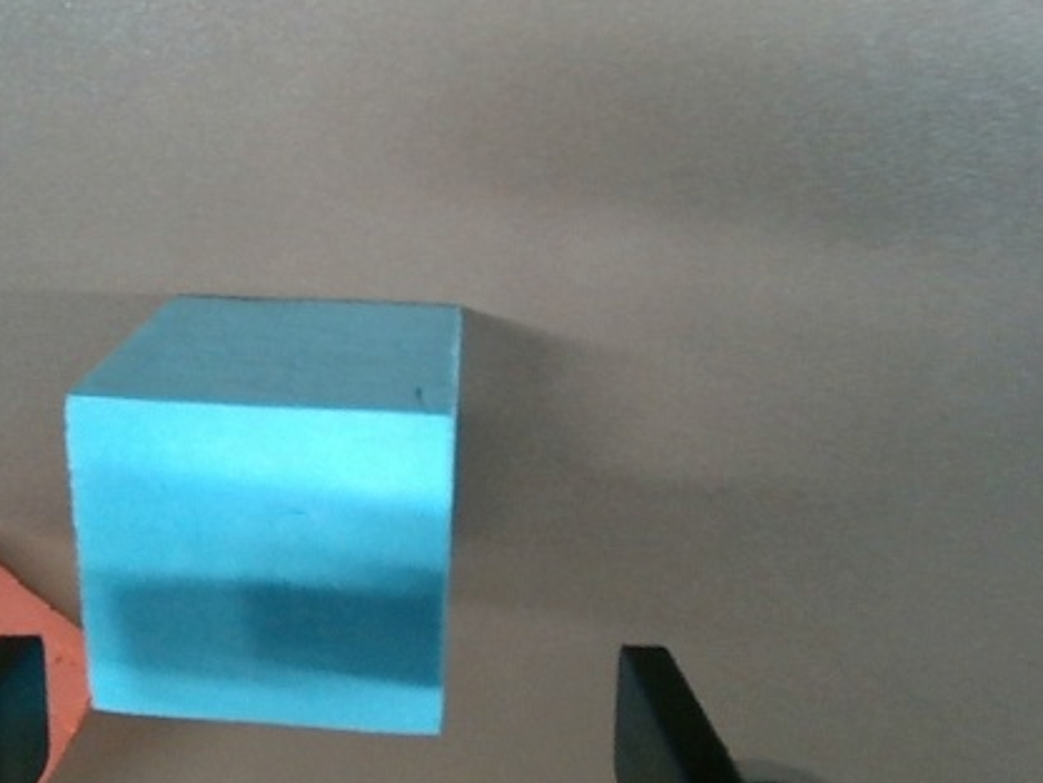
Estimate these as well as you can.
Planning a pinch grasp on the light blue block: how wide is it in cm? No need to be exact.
6 cm.
